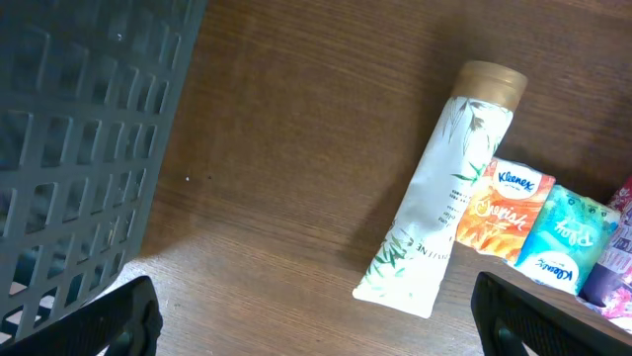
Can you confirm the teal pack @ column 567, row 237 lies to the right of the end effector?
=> yes
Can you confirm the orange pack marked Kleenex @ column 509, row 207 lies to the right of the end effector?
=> yes
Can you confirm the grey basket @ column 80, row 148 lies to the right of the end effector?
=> no
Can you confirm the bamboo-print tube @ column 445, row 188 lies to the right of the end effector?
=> yes
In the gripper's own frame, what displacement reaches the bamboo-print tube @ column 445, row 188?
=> 10.0 centimetres to the right, 4.3 centimetres down, 14.8 centimetres forward
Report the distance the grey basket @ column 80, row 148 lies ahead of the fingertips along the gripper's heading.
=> 10.3 centimetres
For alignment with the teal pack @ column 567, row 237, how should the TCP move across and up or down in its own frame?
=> 19.5 centimetres to the right, 7.7 centimetres down
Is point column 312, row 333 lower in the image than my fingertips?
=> yes
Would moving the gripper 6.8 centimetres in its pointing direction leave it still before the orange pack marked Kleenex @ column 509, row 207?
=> yes
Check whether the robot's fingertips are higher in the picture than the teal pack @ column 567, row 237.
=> no
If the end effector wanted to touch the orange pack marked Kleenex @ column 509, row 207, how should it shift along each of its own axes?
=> 15.4 centimetres to the right, 6.0 centimetres down, 14.7 centimetres forward
